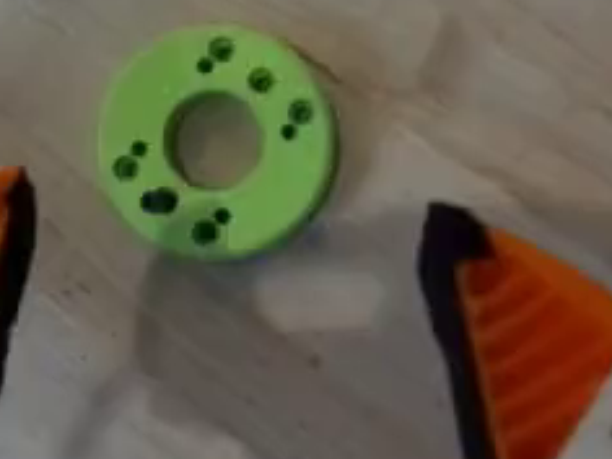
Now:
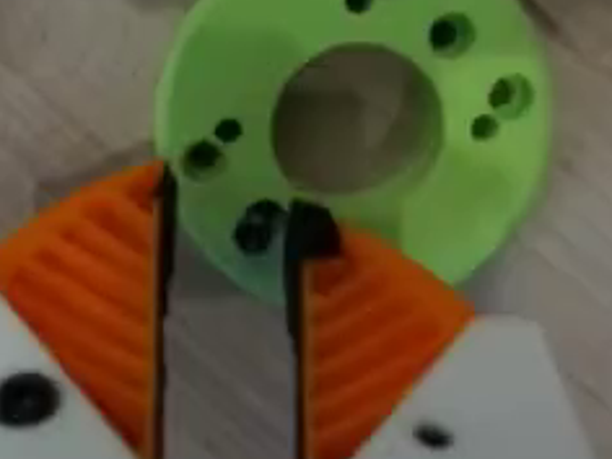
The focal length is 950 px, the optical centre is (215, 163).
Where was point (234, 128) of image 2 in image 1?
[142, 146]
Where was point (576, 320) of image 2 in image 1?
[384, 270]
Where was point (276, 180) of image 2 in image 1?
[166, 173]
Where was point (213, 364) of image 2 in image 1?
[148, 312]
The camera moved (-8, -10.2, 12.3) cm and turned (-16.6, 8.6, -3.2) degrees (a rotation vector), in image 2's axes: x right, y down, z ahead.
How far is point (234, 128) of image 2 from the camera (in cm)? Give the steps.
In image 1: (142, 146)
Lens distortion: small
Without the rotation = (142, 146) rotated by (16.6, -8.6, 3.2) degrees = (-3, -152)
Parallax in y = -152 − 128 = -280 px
Pixels from centre = -152 − 163 = -315 px
Depth = (focal length × move down − pixels from centre × move ahead) ÷ parallax = (950 × (-10.2) − (-315) × 12.3) ÷ (-280) = (-9690 − (-3874.5)) ÷ (-280) = -5815.5 ÷ (-280) = 20.8 cm
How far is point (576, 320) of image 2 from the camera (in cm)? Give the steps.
In image 1: (384, 270)
Lens distortion: small
Without the rotation = (384, 270) rotated by (16.6, -8.6, 3.2) degrees = (241, -2)
Parallax in x = 241 − 576 = -335 px
Pixels from centre = 241 − 215 = 26 px
Depth = (focal length × move right − pixels from centre × move ahead) ÷ parallax = (950 × (-8) − 26 × 12.3) ÷ (-335) = (-7600 − 319.8) ÷ (-335) = -7919.8 ÷ (-335) = 23.6 cm
